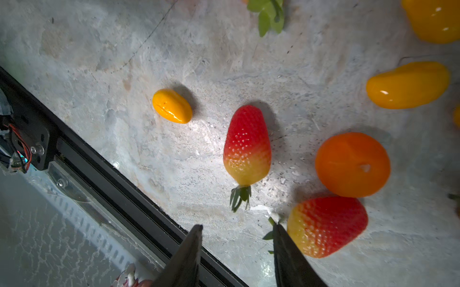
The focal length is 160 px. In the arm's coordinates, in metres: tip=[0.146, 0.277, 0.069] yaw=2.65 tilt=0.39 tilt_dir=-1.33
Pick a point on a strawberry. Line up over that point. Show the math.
Strawberry: at (246, 148)
Spot straight below the gripper: (251, 190)
Offset right in the picture ≈ -0.001 m
Offset up in the picture ≈ 0.040 m
Picture right, in the arm's axes = (cos(yaw), sin(yaw)) = (cos(2.65), sin(2.65)) = (-0.882, 0.472)
Picture up, in the arm's axes = (-sin(yaw), cos(yaw)) = (-0.472, -0.882)
Move = offset right × picture right + offset up × picture up = -0.001 × (-0.882, 0.472) + 0.040 × (-0.472, -0.882) = (-0.018, -0.036) m
Target = tip + move = (0.146, 0.277) + (-0.018, -0.036) = (0.128, 0.241) m
Length of the move = √((-0.018)² + (-0.036)²) = 0.040 m
Lined up already (within 0.02 m)? 0.040 ≥ 0.02, so no
